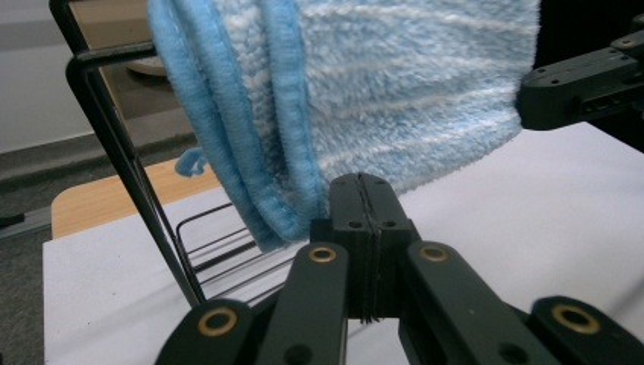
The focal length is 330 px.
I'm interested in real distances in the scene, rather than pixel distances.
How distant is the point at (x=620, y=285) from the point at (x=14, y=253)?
137.0 cm
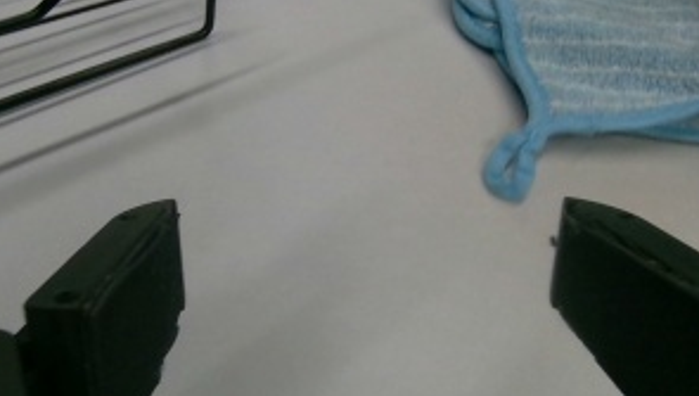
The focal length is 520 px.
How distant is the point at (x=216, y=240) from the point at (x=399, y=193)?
7.3 cm
